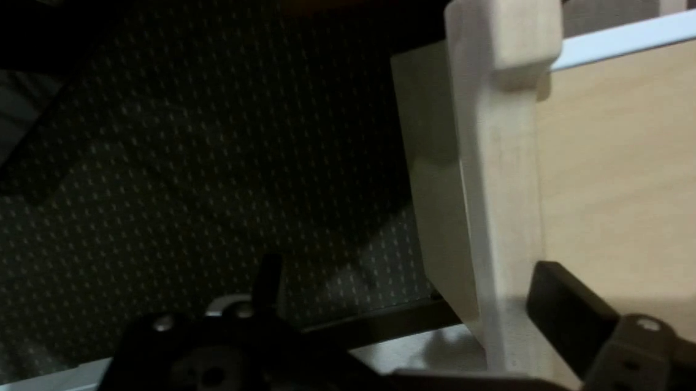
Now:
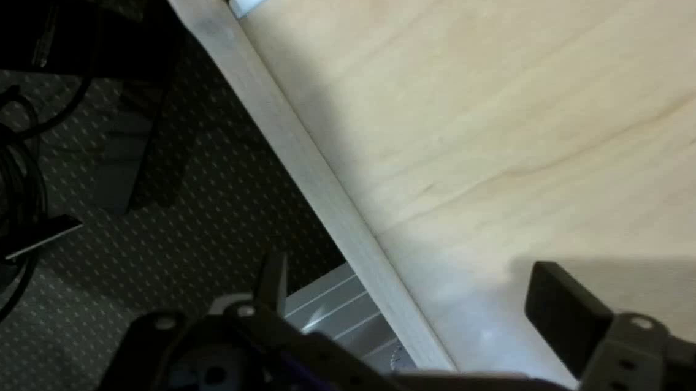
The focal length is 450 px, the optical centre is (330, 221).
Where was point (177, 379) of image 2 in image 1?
on the gripper
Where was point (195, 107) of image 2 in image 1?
[100, 112]
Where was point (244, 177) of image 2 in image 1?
[133, 202]
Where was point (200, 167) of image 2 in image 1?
[86, 175]
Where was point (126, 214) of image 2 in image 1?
out of view
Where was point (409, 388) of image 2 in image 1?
on the gripper
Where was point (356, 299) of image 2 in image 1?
out of view
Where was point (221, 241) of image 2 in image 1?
[85, 259]
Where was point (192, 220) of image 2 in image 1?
[59, 228]
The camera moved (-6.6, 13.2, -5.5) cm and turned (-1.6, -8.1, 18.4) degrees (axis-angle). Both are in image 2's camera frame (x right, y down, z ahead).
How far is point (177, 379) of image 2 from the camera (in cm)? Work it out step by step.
Match in image 1: it moves with the camera, so can't triangulate
Estimated depth ~ 9.2 cm
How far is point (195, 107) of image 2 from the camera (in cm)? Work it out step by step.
Match in image 1: (100, 112)
Lens distortion: small
Corrected for the turn = (100, 112) rotated by (1.6, 8.1, -18.4) degrees = (151, 170)
Disparity in y = 170 - 107 = 63 px
Pixels from centre = 170 - 221 = -51 px
Depth = (focal length * move down - pixels from centre * move ahead) / disparity = (450 * 13.2 - (-51) * (-5.5)) / 63 = (5940 - 280.5) / 63 = 5659.5 / 63 = 89.8 cm
